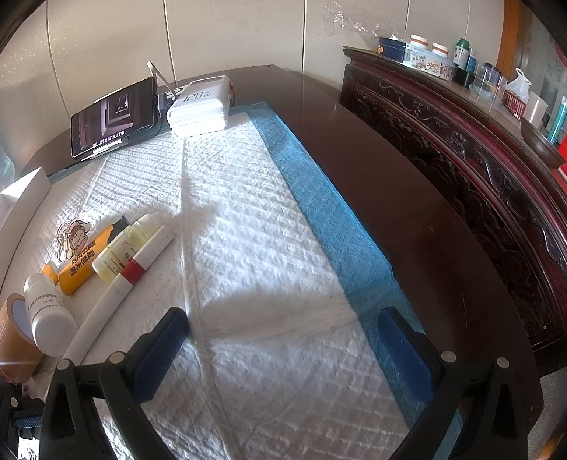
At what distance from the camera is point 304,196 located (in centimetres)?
16.8

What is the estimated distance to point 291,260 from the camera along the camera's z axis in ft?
0.433

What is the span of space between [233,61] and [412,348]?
723mm

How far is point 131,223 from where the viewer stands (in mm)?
152

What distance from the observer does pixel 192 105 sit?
0.210m

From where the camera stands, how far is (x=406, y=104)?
16.46 inches

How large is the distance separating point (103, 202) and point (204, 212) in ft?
0.390

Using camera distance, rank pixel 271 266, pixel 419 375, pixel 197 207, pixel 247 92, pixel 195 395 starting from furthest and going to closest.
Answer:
1. pixel 247 92
2. pixel 197 207
3. pixel 271 266
4. pixel 195 395
5. pixel 419 375

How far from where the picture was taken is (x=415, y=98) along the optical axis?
38.4 cm

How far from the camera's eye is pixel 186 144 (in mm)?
225

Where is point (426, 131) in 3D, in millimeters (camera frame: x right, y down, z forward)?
(314, -222, 394)

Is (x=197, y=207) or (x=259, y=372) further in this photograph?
(x=197, y=207)

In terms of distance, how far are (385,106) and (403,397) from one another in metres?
0.624

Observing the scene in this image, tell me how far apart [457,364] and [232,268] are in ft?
0.401

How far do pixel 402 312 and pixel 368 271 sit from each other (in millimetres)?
33

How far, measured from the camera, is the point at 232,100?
11.84 inches

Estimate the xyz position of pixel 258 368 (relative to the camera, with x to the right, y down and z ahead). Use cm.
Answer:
(-1.2, 6.6, 9.3)

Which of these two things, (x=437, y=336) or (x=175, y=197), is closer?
(x=437, y=336)

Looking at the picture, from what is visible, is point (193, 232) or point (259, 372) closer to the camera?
point (259, 372)

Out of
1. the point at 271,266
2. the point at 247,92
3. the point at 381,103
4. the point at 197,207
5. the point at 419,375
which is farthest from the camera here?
the point at 381,103

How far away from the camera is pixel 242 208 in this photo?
0.159 m

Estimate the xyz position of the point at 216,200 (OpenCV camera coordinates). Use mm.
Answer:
(-51, -23, 165)

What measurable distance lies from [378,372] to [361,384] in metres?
0.011
